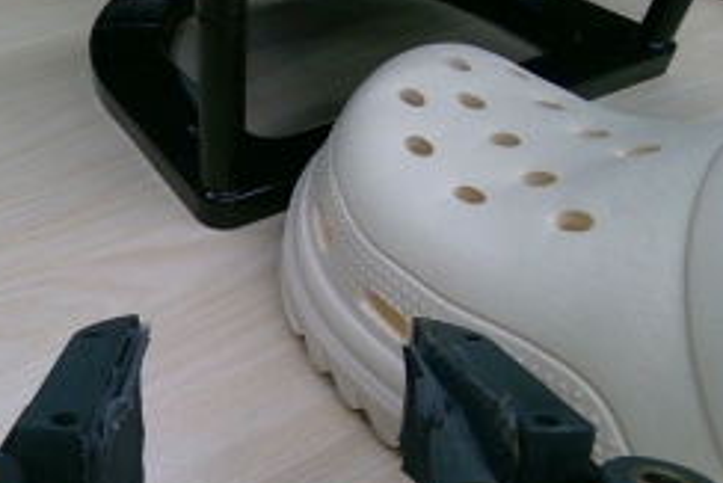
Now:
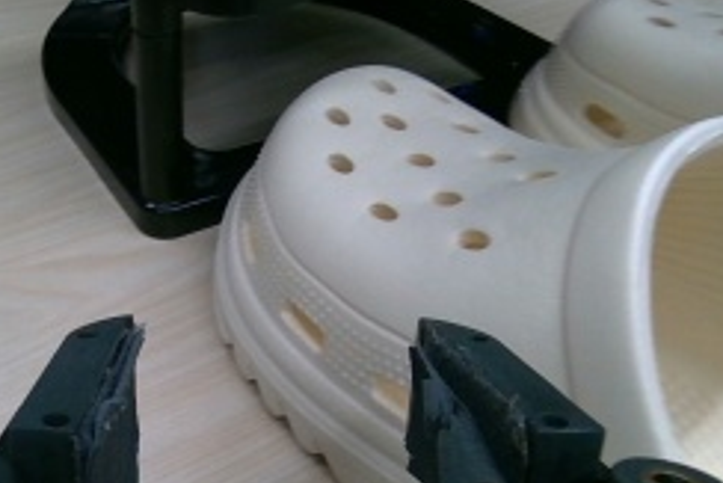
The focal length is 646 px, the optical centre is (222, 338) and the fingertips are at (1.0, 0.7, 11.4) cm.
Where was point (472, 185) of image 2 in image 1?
[565, 163]
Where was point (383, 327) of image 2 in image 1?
[475, 315]
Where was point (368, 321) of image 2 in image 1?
[458, 309]
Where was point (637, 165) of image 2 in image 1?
out of view
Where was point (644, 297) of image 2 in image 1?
out of view
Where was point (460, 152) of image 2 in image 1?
[547, 130]
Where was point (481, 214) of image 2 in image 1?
[580, 194]
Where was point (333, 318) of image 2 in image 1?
[418, 306]
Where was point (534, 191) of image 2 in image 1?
[639, 167]
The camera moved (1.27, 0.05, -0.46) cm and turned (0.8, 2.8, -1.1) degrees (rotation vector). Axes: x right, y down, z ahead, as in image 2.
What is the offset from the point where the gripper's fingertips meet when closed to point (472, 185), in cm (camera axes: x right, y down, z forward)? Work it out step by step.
Match in image 1: (565, 163)
Lens distortion: small
With the camera's turn undone = (565, 163) rotated by (-0.8, -2.8, 1.1) degrees = (527, 183)
Shift in x = 527 - 472 = 55 px
Pixels from centre = 527 - 222 = 305 px
Depth = (focal length * move right - pixels from centre * move ahead) / shift = (646 * 1.27 - 305 * (-0.46)) / 55 = (820.42 - (-140.3)) / 55 = 960.72 / 55 = 17.5 cm
Right of the camera = (x - centre x) * depth / focal length = (472 - 222) * 17.5 / 646 = 6.8 cm
Down from the camera = (y - centre y) * depth / focal length = (185 - 338) * 17.5 / 646 = -4.1 cm
Offset = (right, down, depth) - fingertips = (6.8, -4.1, 17.5) - (1.0, 0.7, 11.4) = (5.8, -4.8, 6.1) cm
Would closing now pinch that exact spot? no
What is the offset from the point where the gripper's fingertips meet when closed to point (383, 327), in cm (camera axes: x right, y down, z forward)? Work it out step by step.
Match in image 1: (475, 315)
Lens distortion: small
With the camera's turn undone = (475, 315) rotated by (-0.8, -2.8, 1.1) degrees = (439, 329)
Shift in x = 439 - 383 = 56 px
Pixels from centre = 439 - 222 = 217 px
Depth = (focal length * move right - pixels from centre * move ahead) / shift = (646 * 1.27 - 217 * (-0.46)) / 56 = (820.42 - (-99.82)) / 56 = 920.24 / 56 = 16.4 cm
Right of the camera = (x - centre x) * depth / focal length = (383 - 222) * 16.4 / 646 = 4.1 cm
Down from the camera = (y - centre y) * depth / focal length = (327 - 338) * 16.4 / 646 = -0.3 cm
Offset = (right, down, depth) - fingertips = (4.1, -0.3, 16.4) - (1.0, 0.7, 11.4) = (3.1, -1.0, 5.0) cm
Would closing now pinch that exact spot? no
